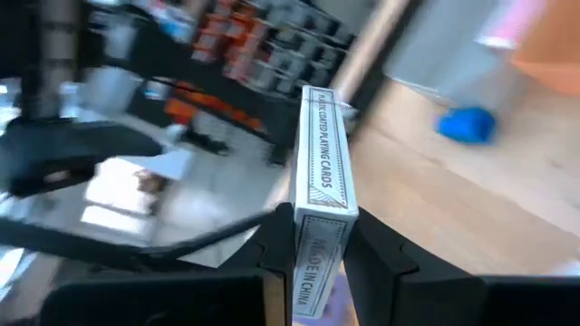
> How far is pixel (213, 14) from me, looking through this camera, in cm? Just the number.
185.0
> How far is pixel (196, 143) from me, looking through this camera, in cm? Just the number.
393.0
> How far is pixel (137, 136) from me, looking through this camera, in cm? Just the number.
16.8
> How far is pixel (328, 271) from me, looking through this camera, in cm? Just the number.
10.1
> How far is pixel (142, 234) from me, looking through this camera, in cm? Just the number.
471.6
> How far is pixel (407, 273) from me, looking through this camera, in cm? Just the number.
5.8
